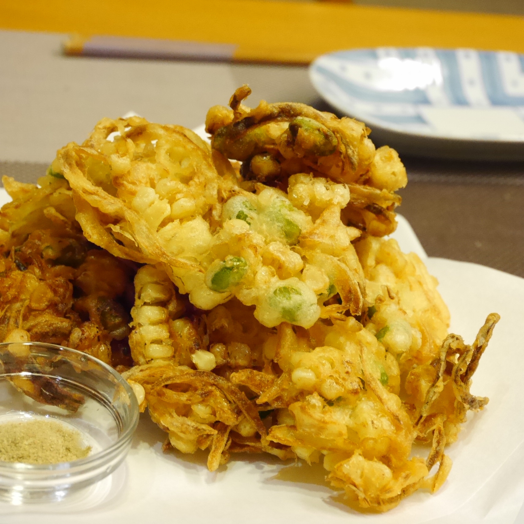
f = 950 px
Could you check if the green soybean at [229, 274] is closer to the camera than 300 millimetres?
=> Yes
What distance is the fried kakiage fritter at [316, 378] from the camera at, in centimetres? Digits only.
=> 22.7
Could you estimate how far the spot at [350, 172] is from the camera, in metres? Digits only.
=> 0.263
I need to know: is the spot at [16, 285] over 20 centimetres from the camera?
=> Yes
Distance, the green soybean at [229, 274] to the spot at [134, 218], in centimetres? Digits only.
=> 2.8
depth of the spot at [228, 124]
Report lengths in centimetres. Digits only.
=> 26.3
